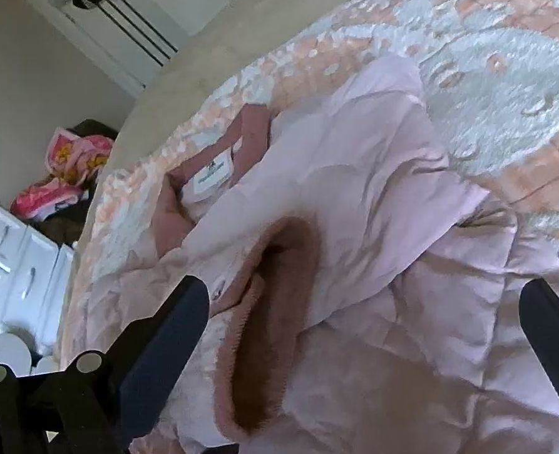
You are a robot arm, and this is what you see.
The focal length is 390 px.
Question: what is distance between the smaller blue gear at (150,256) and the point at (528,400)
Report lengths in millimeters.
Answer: This image doesn't seem to have a smaller blue gear in it.

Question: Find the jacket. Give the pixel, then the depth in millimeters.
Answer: (399,389), 192 mm

